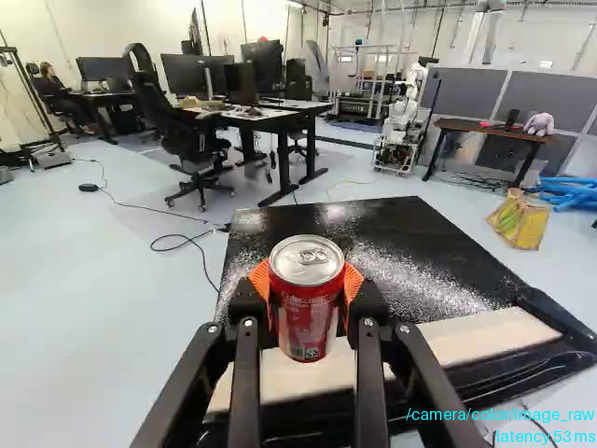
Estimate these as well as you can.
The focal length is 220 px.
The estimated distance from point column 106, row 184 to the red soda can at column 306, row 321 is 3.28 metres.
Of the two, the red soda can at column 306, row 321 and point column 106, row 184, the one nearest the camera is the red soda can at column 306, row 321.
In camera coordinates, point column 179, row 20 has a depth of 4.34 metres.
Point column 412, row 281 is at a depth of 0.34 metres.
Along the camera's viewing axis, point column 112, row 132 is 4.23 metres out.
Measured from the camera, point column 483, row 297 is 0.32 metres away.
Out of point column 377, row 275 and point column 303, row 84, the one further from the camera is point column 303, row 84.
